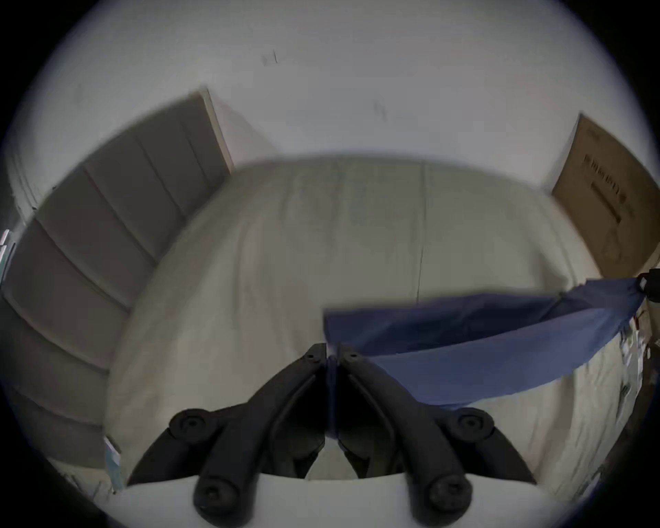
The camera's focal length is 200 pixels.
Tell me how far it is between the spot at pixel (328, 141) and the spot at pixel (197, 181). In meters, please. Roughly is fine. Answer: 0.47 meters.
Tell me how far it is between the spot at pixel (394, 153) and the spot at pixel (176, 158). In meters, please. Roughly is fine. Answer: 0.66 meters.
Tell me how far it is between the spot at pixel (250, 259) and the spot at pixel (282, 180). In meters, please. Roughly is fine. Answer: 0.25 meters.
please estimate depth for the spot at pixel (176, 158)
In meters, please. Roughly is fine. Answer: 0.41 meters.
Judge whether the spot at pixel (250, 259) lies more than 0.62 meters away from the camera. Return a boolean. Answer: False
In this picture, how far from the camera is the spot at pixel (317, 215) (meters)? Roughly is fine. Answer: 0.36 meters.
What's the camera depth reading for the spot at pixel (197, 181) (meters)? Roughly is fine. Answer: 0.52 meters.
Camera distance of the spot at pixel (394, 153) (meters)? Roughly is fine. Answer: 0.51 meters.
